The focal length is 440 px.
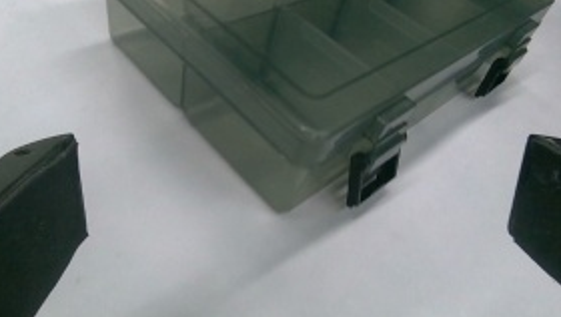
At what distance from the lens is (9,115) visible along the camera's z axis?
164 mm

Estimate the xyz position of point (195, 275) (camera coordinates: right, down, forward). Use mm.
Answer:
(-28, 38, 141)

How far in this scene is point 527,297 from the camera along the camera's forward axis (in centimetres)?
16.6

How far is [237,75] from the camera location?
0.14 metres

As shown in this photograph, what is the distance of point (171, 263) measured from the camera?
142mm

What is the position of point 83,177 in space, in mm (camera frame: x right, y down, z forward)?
(-72, 7, 154)

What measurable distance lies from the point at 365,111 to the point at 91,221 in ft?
0.33

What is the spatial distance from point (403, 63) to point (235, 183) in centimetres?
8.1

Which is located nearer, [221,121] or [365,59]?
[221,121]

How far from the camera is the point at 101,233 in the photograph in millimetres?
143

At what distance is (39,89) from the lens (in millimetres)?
177

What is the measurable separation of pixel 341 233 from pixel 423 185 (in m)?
0.05

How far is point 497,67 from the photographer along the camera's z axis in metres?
0.22

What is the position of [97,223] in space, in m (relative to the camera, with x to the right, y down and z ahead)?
(-0.062, 0.022, 0.144)

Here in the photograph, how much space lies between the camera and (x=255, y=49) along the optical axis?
15.7 centimetres

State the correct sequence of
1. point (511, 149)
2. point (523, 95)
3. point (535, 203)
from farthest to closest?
1. point (523, 95)
2. point (511, 149)
3. point (535, 203)

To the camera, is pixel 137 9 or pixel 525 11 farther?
pixel 525 11

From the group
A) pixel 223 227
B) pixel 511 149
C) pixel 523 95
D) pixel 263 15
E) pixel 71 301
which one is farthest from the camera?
pixel 523 95

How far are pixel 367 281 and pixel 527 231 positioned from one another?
2.79 inches

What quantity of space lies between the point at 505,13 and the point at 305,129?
145 mm

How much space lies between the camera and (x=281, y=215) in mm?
164

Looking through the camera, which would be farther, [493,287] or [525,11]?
[525,11]

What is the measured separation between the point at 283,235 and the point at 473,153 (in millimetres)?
109
